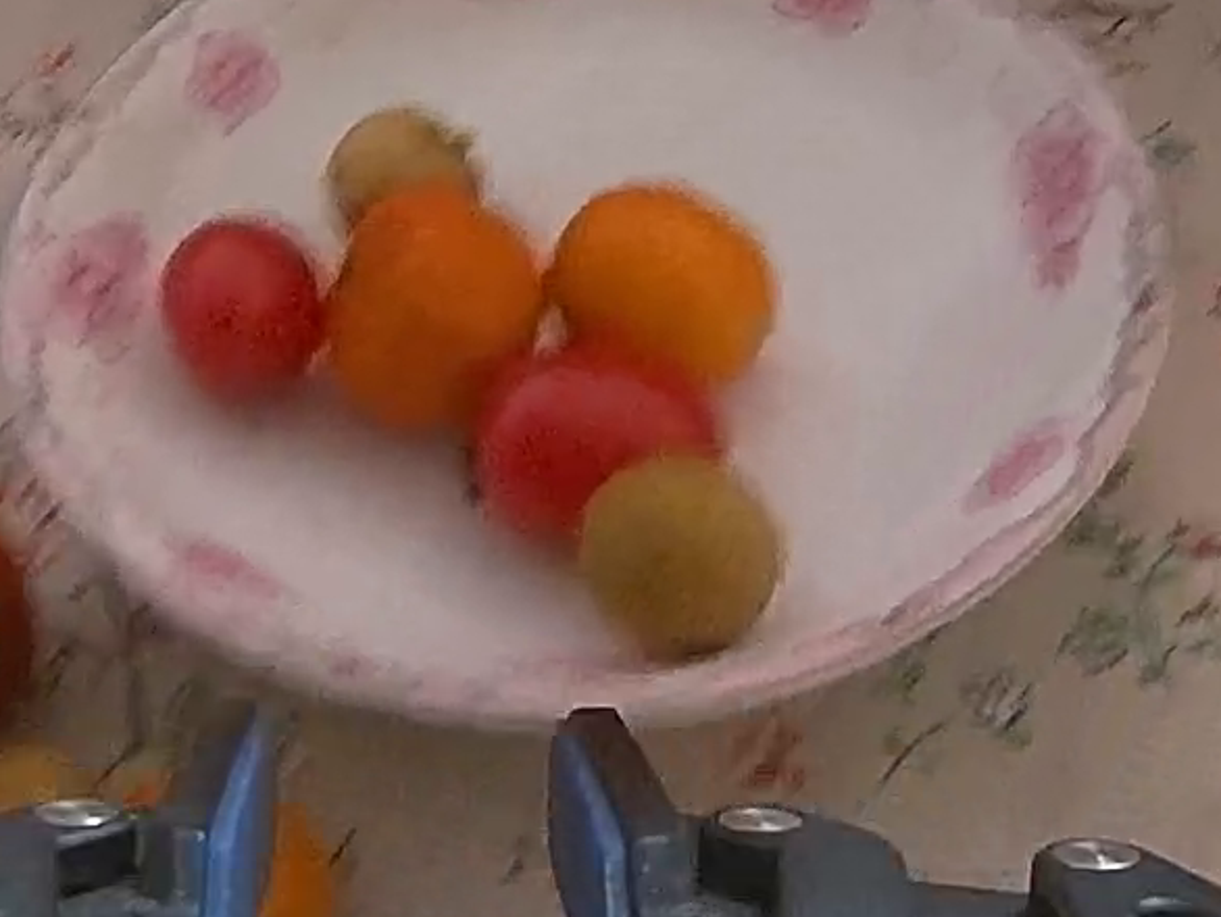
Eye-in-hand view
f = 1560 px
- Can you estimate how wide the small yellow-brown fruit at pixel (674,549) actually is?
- roughly 2.6 cm
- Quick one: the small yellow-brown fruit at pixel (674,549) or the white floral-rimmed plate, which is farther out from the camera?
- the white floral-rimmed plate
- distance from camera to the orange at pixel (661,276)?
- roughly 22.7 cm
